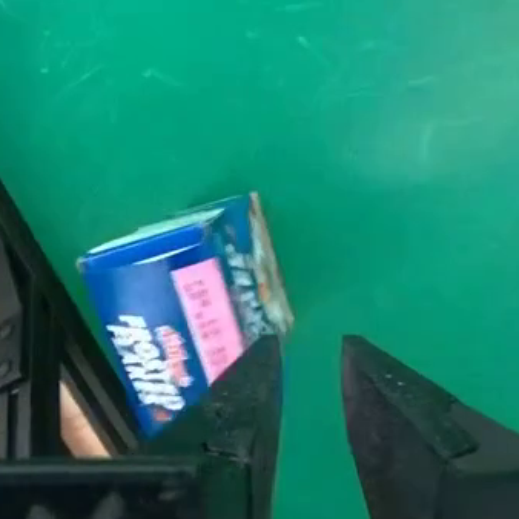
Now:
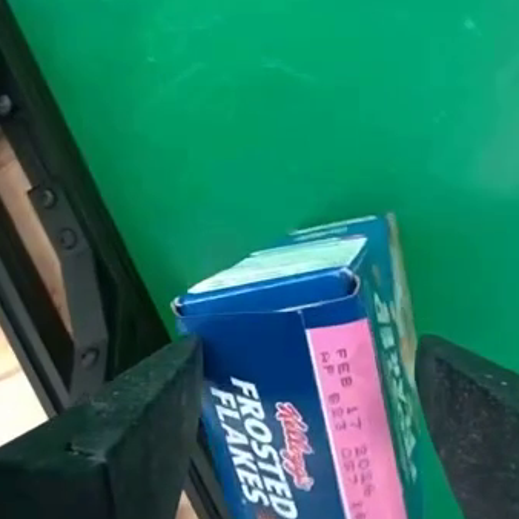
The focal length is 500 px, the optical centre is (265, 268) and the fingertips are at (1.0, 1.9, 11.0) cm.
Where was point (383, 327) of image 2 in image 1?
[236, 270]
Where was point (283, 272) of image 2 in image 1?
[156, 232]
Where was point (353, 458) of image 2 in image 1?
[216, 355]
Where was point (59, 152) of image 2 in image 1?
out of view
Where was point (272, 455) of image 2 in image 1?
[158, 366]
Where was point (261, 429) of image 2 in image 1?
[148, 349]
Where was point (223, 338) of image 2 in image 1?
[113, 285]
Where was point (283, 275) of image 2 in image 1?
[156, 233]
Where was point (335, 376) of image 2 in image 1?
[197, 300]
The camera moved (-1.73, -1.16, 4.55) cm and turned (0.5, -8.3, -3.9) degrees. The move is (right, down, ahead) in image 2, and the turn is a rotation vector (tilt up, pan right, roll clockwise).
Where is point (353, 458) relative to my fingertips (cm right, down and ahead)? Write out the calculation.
Match in image 1: (216, 355)
Lens distortion: small
Without the rotation = (216, 355) rotated by (-0.5, 8.3, 3.9) degrees = (283, 358)
Disparity in y = 358 - 458 = -100 px
Pixels from centre = 358 - 268 = 90 px
Depth = (focal length * move down - pixels from centre * move ahead) / disparity = (500 * (-1.16) - 90 * 4.55) / (-100) = (-580 - 409.5) / (-100) = -989.5 / (-100) = 9.9 cm
Right of the camera = (x - centre x) * depth / focal length = (353 - 265) * 9.9 / 500 = 1.7 cm
Down from the camera = (y - centre y) * depth / focal length = (458 - 268) * 9.9 / 500 = 3.8 cm
Offset = (right, down, depth) - fingertips = (1.7, 3.8, 9.9) - (1.0, 1.9, 11.0) = (0.7, 1.9, -1.1) cm
Between the fingers? maybe
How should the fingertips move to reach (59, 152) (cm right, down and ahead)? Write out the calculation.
Match in image 1: out of view, so can't triangulate
Depth by eye ≈ 21.7 cm
Right of the camera = (x - centre x) * depth / focal length = (59 - 265) * 21.7 / 500 = -8.9 cm
Down from the camera = (y - centre y) * depth / focal length = (152 - 268) * 21.7 / 500 = -5.0 cm
Offset = (right, down, depth) - fingertips = (-8.9, -5.0, 21.7) - (1.0, 1.9, 11.0) = (-9.9, -6.9, 10.7) cm
Between the fingers? no
